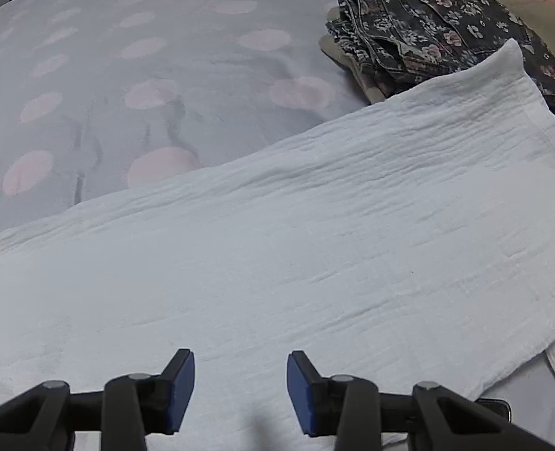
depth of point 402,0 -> approximately 35.1 cm
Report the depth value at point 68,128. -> approximately 40.8 cm
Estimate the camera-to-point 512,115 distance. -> approximately 27.7 cm
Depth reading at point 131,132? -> approximately 38.5 cm
